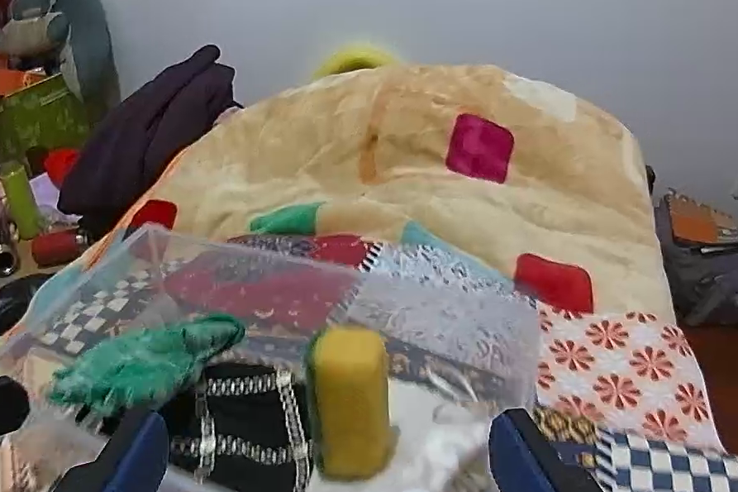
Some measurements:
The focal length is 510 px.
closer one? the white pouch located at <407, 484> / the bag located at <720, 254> Closer: the white pouch
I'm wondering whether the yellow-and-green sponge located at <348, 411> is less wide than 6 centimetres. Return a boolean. true
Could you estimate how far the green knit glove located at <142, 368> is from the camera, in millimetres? Its depth is about 239 millimetres.
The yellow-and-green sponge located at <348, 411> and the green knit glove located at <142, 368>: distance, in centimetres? Around 10.7 centimetres.
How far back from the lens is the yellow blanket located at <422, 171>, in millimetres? I'd say 638 millimetres.
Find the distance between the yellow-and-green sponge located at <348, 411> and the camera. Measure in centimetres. Approximately 19.8 centimetres.
